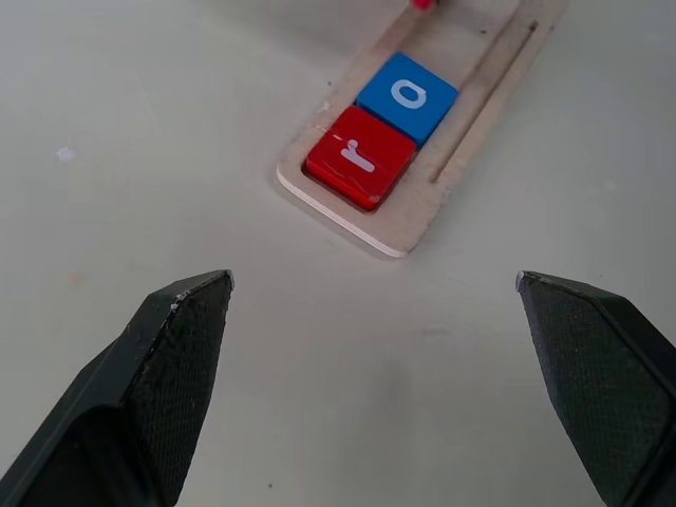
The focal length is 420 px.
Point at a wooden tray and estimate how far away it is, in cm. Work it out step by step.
Position in the image: (480, 44)
Edge pixels: (363, 54), (486, 134)
Size in pixels = sqrt((486 - 363)**2 + (134 - 54)**2) = 147 px
True size ~ 6.0 cm
Distance from the camera = focal length * true size / size in pixels = 420 * 6.0 / 147 = 17.1 cm
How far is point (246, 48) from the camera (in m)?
0.172
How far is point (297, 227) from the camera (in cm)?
14.9
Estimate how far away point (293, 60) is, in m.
0.173
